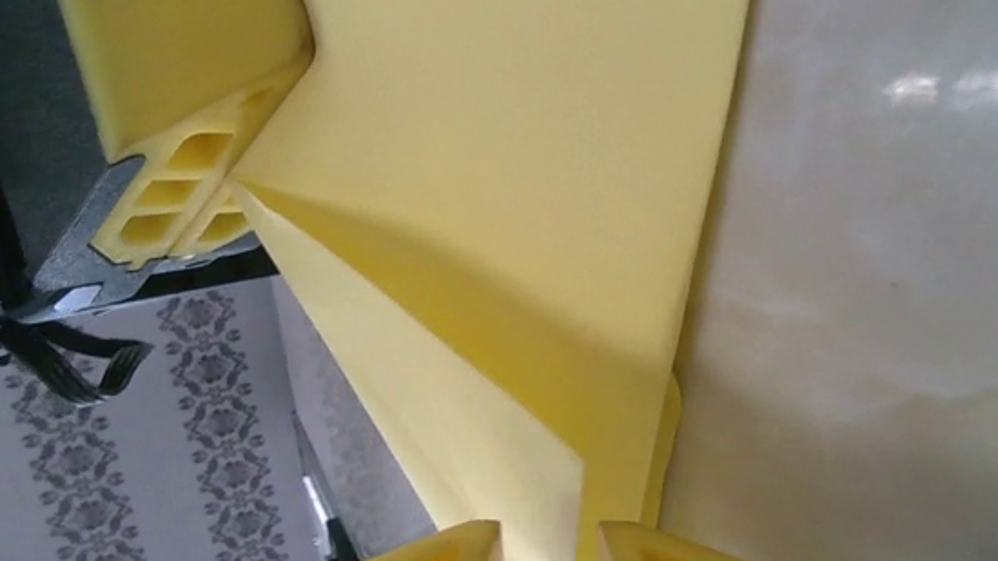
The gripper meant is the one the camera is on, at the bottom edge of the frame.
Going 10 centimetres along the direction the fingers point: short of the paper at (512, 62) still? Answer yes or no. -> no
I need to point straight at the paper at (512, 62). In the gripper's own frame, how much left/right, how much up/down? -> left: 0.6 centimetres; up: 5.5 centimetres
